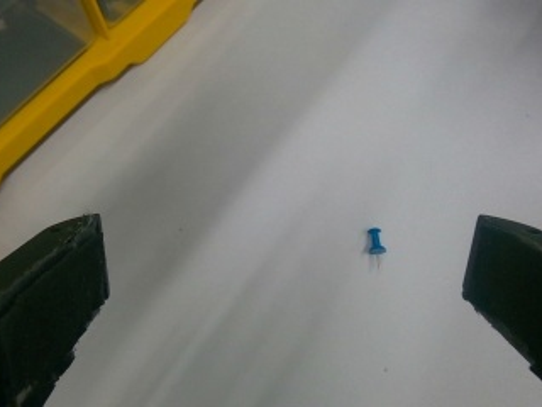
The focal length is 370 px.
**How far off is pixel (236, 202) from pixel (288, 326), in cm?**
Around 7.3 centimetres, point to point.

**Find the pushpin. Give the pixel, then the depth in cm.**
(376, 243), 20.2 centimetres

